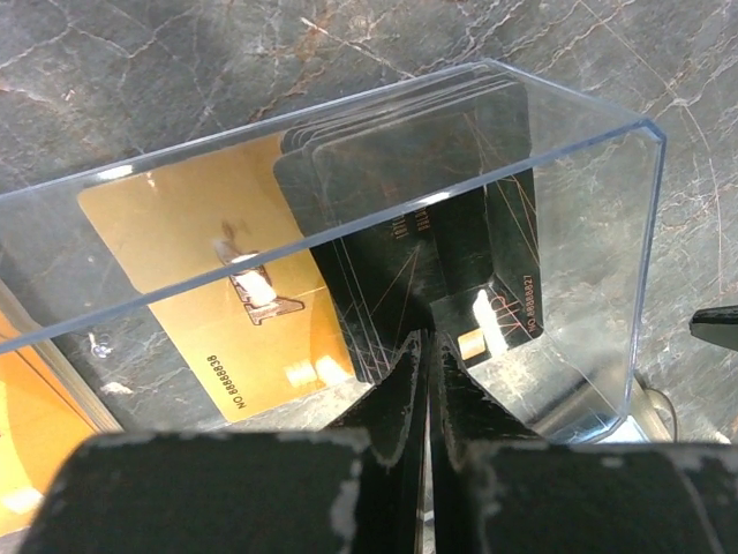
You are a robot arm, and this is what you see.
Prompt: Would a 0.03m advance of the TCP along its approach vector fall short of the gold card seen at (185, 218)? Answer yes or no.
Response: no

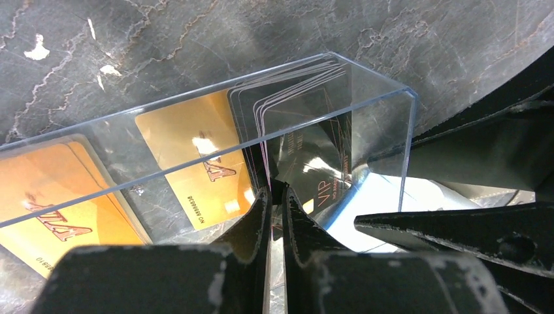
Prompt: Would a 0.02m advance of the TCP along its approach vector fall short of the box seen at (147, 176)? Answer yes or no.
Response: no

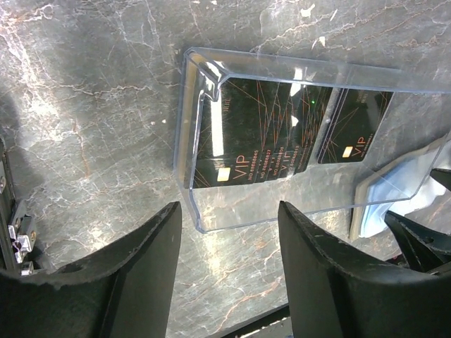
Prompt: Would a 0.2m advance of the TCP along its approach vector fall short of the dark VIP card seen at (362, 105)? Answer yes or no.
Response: no

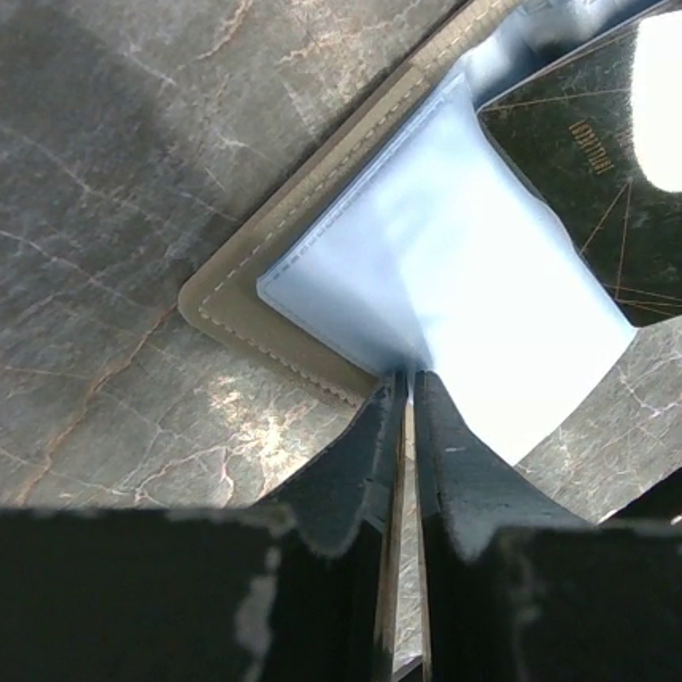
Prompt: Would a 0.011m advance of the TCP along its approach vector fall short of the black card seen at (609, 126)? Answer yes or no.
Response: yes

